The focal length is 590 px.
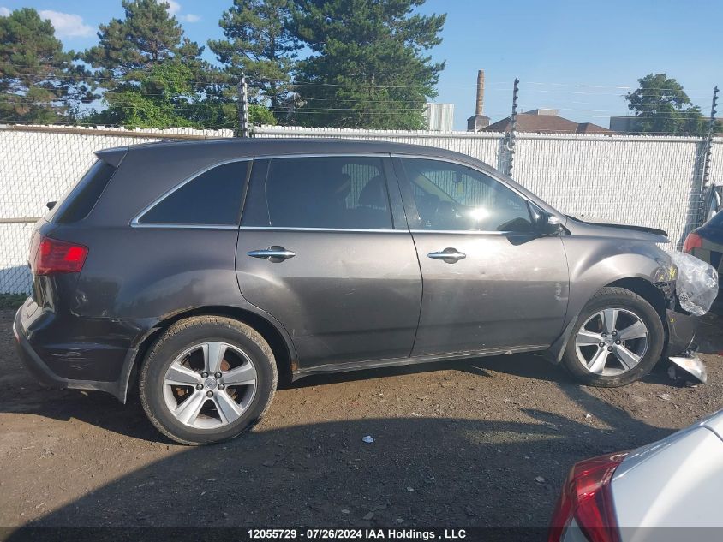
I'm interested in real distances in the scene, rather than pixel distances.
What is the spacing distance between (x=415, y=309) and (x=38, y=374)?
7.90 feet

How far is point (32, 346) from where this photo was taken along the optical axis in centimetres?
358

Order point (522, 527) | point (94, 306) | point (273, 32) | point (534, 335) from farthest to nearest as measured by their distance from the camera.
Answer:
point (273, 32) → point (534, 335) → point (94, 306) → point (522, 527)

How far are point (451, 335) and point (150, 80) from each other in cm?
2806

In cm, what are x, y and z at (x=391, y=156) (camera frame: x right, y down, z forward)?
(21, -83, 427)

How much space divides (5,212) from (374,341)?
5725 mm

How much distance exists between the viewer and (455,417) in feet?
13.6

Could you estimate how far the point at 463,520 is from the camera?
2.99 metres

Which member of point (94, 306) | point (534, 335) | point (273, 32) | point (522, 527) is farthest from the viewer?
point (273, 32)

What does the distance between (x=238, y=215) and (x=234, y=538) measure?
75.5 inches

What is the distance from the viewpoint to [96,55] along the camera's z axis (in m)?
36.1

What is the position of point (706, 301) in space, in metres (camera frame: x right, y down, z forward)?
(2.91, 0.26, 5.02)

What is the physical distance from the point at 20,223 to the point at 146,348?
472cm

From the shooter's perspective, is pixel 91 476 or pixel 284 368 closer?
pixel 91 476

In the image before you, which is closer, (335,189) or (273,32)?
(335,189)

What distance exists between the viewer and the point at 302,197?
399 centimetres

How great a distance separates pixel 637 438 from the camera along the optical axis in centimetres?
387

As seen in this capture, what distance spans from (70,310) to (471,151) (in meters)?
6.55

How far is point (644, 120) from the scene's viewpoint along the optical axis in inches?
1349

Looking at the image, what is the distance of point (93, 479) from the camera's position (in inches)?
133

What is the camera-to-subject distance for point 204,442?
3745 mm

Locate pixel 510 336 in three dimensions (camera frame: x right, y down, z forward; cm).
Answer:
(111, 48, 443)

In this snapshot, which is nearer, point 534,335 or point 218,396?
point 218,396
